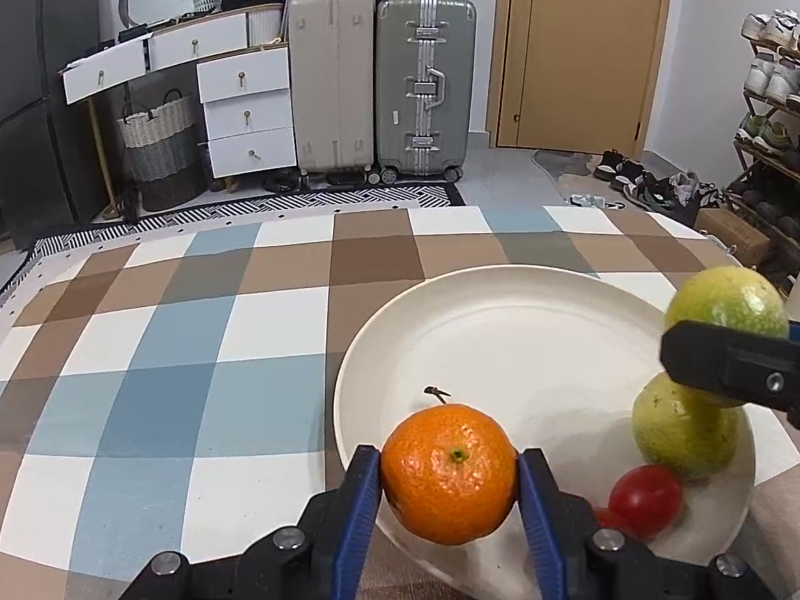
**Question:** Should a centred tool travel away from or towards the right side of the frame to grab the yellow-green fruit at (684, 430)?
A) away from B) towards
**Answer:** B) towards

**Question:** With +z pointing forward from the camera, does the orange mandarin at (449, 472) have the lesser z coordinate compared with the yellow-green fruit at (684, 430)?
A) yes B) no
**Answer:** A) yes

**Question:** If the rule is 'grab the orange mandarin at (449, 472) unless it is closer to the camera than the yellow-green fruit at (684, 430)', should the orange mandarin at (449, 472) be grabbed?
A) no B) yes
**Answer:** A) no

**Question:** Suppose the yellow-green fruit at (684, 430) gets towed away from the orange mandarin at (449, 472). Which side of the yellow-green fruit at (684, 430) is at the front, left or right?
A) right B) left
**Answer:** A) right

